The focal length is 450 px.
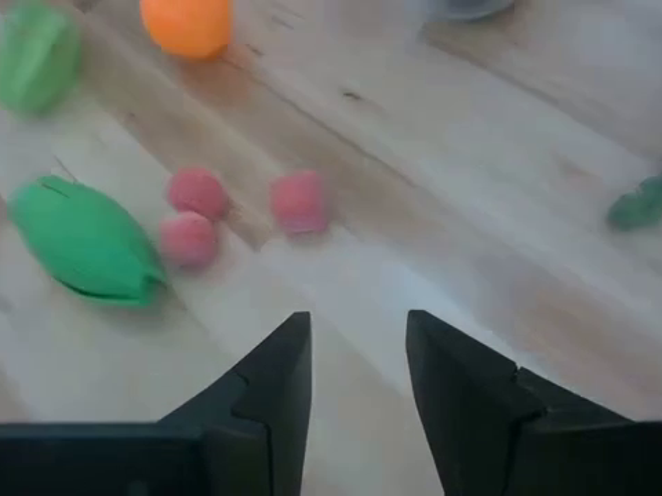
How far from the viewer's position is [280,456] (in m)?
0.07

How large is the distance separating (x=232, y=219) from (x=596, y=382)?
0.18m

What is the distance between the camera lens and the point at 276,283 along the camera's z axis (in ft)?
0.72

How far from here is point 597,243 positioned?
197mm

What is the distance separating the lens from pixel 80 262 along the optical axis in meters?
0.21

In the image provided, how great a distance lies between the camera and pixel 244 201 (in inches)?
9.58

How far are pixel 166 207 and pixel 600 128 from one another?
0.23 meters

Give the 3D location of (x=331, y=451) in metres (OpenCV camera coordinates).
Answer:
(0.000, 0.085, 0.186)

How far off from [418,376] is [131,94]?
28.1cm

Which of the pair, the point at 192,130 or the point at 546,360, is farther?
the point at 192,130

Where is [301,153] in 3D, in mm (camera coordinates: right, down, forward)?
(-17, -52, 248)

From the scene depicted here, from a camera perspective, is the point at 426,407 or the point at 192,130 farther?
the point at 192,130

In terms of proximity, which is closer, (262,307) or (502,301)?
(502,301)

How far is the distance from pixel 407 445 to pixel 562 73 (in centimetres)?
19.8

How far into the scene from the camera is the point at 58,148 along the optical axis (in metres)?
0.29

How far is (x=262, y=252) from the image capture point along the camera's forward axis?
0.23 m

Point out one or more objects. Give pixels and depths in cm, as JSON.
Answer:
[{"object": "pink balls", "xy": [197, 193], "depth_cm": 22.6}]

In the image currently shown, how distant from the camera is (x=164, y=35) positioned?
26.5cm
